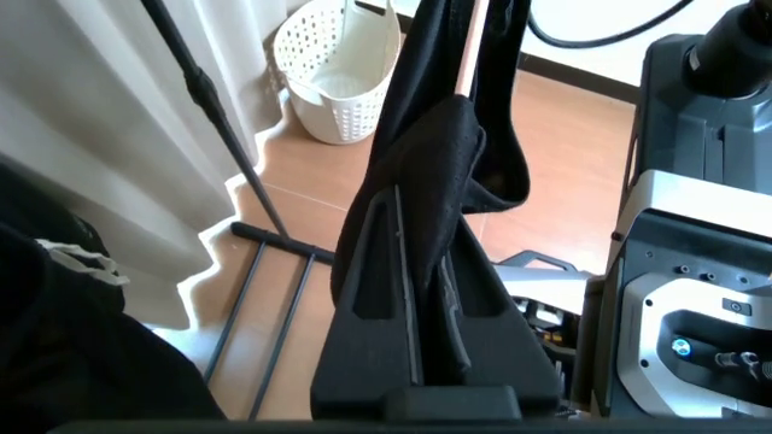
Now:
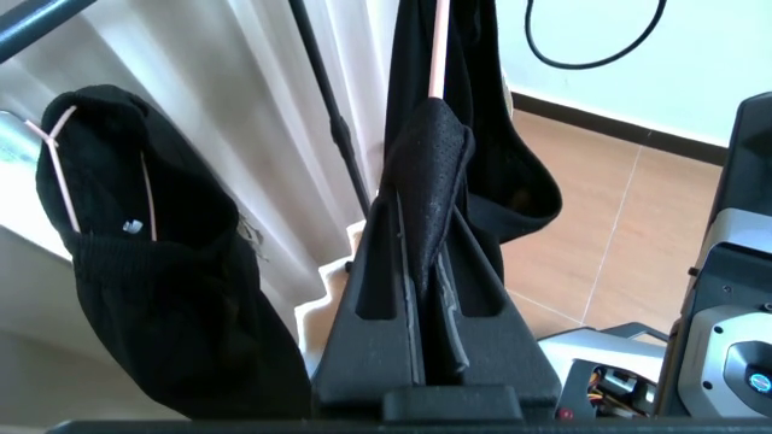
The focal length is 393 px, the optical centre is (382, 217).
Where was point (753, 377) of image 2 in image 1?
[676, 343]
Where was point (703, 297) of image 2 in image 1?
[630, 265]
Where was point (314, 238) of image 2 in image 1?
[187, 204]
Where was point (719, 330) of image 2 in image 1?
[649, 303]
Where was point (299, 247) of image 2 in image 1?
[169, 219]
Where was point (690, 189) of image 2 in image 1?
[562, 113]
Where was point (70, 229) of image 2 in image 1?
out of view
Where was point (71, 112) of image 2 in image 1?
out of view
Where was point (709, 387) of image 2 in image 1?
[646, 365]
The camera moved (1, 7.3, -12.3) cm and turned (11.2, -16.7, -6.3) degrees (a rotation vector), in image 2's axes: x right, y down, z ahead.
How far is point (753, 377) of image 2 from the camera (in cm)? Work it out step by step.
Same point in image 1: (676, 343)
Lens distortion: small
With the camera's turn undone = (676, 343) rotated by (-11.2, 16.7, 6.3) degrees = (942, 561)
Disparity in x = 942 − 753 = 189 px
Pixels from centre = 942 − 382 = 560 px
Depth = (focal length × move right − pixels from centre × move ahead) / disparity = (393 × 1 − 560 × (-12.3)) / 189 = (393 − (-6888)) / 189 = 7281 / 189 = 38.5 cm
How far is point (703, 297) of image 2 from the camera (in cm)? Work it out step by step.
Same point in image 1: (630, 265)
Lens distortion: small
With the camera's turn undone = (630, 265) rotated by (-11.2, 16.7, 6.3) degrees = (843, 419)
Disparity in x = 843 − 703 = 140 px
Pixels from centre = 843 − 382 = 461 px
Depth = (focal length × move right − pixels from centre × move ahead) / disparity = (393 × 1 − 461 × (-12.3)) / 140 = (393 − (-5670.3)) / 140 = 6063.3 / 140 = 43.3 cm
